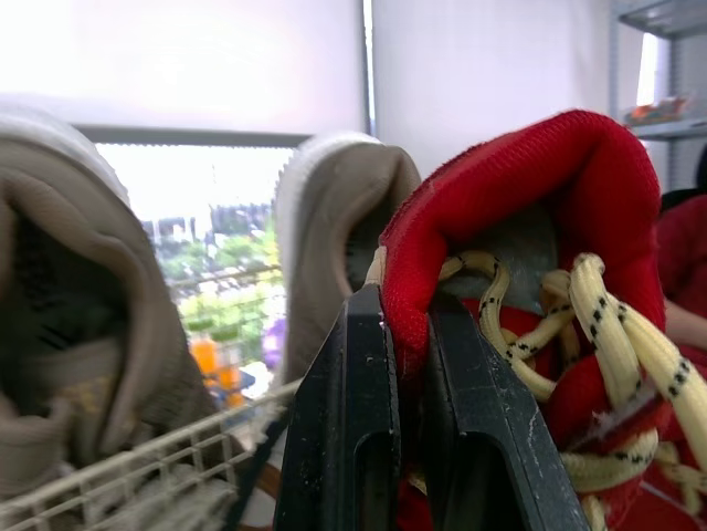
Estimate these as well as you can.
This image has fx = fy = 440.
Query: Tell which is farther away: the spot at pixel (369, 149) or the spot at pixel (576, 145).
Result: spot at pixel (369, 149)
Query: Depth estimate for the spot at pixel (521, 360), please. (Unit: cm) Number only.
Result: 8.8
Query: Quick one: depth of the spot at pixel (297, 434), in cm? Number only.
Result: 6.1
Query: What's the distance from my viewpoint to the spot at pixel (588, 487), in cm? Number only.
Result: 7.3
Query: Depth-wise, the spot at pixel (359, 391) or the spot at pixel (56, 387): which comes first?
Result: spot at pixel (359, 391)
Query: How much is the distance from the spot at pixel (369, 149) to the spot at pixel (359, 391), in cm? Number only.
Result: 17.2
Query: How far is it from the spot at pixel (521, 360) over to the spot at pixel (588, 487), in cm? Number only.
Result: 2.5
